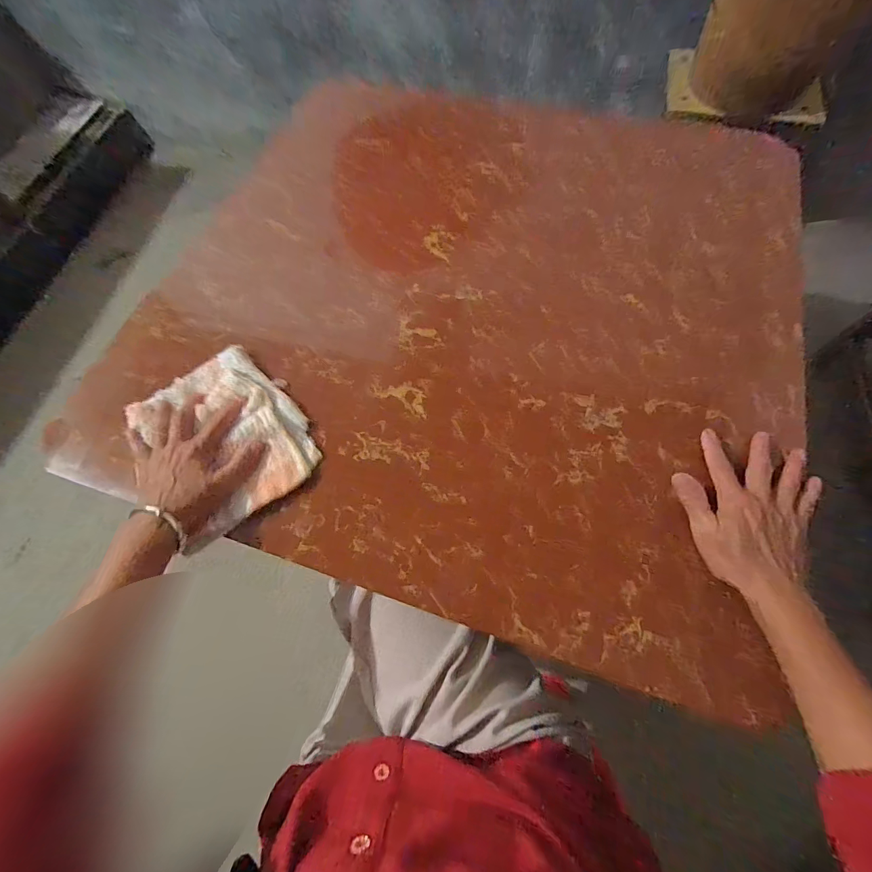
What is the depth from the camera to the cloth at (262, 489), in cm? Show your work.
Edges: (190, 540), (320, 462)
Actual span across the view ≈ 16.4 cm
Span in pixels = √((320 − 190)² + (540 − 462)²) = 152 px
Focal length ≈ 410 px
Depth = focal length × actual span ÷ span in pixels = 410 × 16.4 ÷ 152 = 44.2 cm
